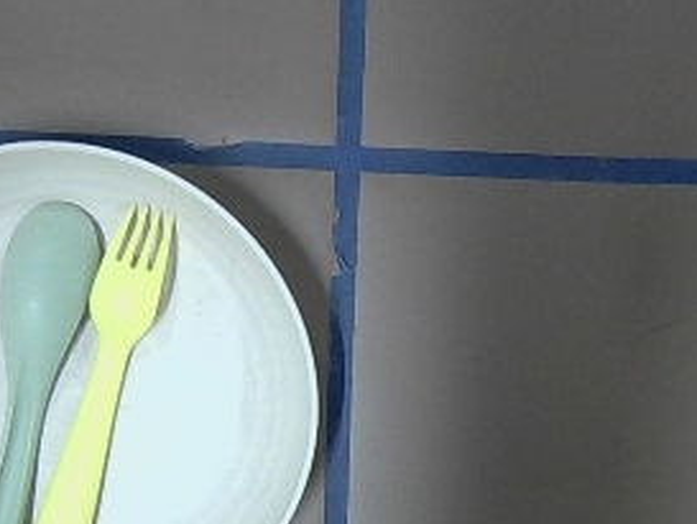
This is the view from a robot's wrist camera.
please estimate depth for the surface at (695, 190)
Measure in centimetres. 46.6 cm
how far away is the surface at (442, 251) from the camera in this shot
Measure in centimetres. 47.7 cm
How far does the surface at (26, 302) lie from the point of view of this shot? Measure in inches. 18.6 in
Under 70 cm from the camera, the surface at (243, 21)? Yes
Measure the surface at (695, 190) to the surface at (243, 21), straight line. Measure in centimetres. 18.7 cm
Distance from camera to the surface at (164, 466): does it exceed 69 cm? No
